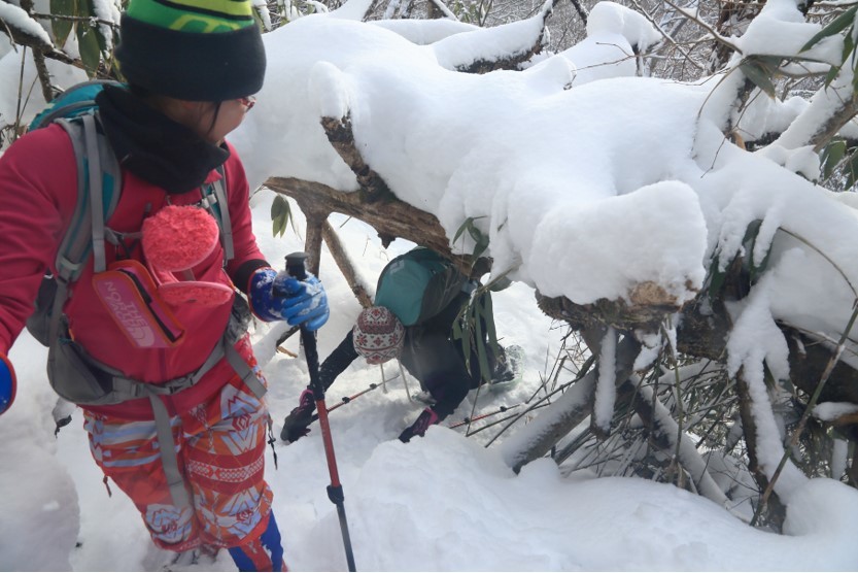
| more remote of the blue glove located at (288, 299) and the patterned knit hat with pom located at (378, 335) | patterned knit hat with pom |
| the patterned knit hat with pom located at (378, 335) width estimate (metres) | 0.18 |
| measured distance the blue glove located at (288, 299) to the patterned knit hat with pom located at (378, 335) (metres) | 0.83 |
